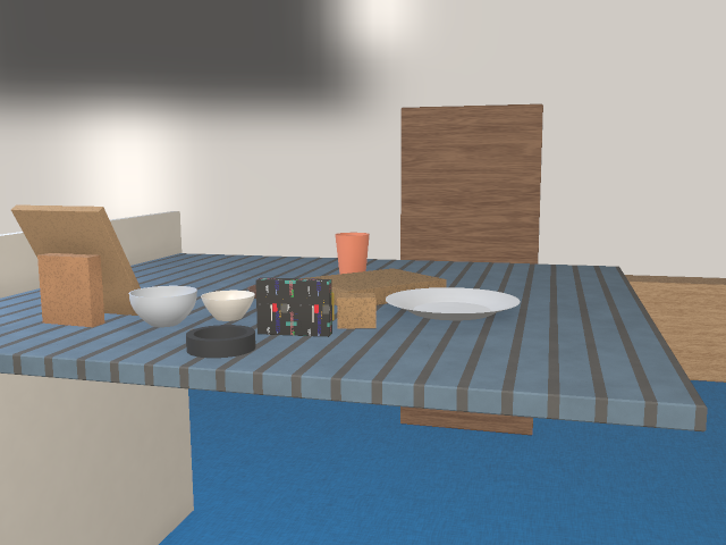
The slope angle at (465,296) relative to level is 19°.
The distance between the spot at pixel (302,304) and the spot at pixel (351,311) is 8.9 cm.
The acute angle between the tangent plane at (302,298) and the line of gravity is 0°.
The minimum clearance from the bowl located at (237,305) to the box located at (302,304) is 7.2 cm.
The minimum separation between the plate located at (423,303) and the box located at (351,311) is 4.2 cm.
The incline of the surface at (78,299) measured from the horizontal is 90°.
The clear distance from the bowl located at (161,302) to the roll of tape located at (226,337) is 10.2 cm.
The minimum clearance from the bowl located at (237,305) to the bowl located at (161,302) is 0.9 cm.
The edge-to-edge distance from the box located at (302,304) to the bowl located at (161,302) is 12.2 cm.
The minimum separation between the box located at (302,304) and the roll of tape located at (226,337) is 4.5 cm.
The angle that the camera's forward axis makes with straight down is 81°.
